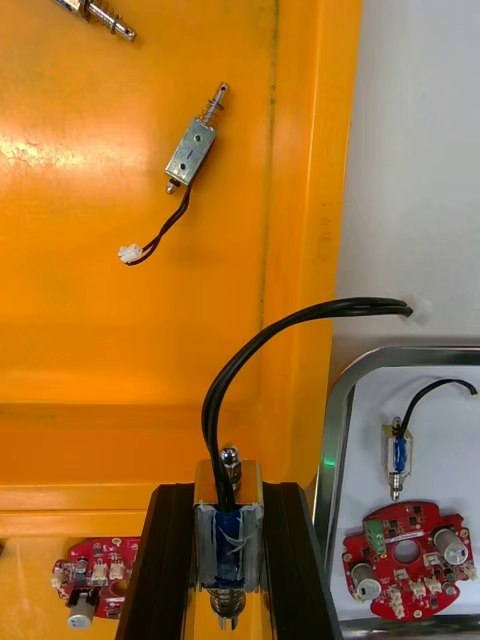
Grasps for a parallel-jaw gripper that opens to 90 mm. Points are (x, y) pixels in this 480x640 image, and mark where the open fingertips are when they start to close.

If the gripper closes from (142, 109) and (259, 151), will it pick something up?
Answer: No

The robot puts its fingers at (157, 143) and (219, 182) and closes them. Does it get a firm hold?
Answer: Yes

